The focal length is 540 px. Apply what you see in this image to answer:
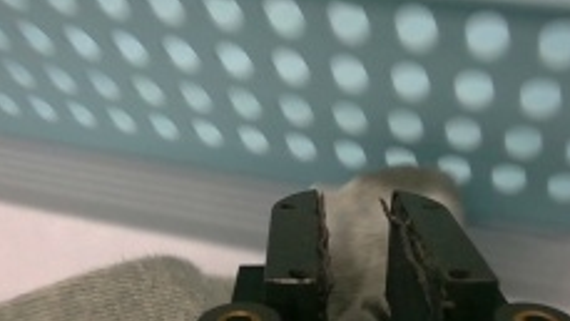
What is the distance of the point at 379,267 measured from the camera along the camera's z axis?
0.396 feet

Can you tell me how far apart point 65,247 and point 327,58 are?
10.5 centimetres

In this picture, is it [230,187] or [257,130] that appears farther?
[230,187]

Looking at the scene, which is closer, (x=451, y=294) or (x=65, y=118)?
(x=451, y=294)

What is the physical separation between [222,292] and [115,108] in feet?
0.23

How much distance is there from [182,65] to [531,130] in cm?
9.2

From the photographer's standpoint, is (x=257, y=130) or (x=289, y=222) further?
(x=257, y=130)

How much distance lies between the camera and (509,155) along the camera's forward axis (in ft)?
0.46

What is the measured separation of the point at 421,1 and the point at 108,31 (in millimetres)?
82

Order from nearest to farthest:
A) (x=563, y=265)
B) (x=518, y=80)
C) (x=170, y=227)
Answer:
(x=518, y=80) → (x=563, y=265) → (x=170, y=227)

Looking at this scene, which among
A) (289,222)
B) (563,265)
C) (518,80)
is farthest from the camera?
(563,265)

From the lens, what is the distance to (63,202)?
0.19 metres

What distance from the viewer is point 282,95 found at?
148mm

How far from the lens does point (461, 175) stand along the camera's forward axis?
0.501ft

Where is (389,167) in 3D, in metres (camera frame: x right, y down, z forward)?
(0.029, 0.002, 0.147)

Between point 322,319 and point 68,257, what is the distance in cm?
12.1

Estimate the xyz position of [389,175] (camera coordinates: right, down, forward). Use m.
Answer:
(0.028, 0.004, 0.144)

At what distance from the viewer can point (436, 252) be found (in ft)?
0.26

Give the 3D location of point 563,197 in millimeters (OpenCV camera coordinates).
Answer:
(78, 10, 147)

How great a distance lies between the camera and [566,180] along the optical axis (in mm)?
142

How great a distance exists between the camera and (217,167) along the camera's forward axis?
0.607 feet

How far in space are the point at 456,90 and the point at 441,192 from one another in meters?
0.03

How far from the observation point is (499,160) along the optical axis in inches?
5.65
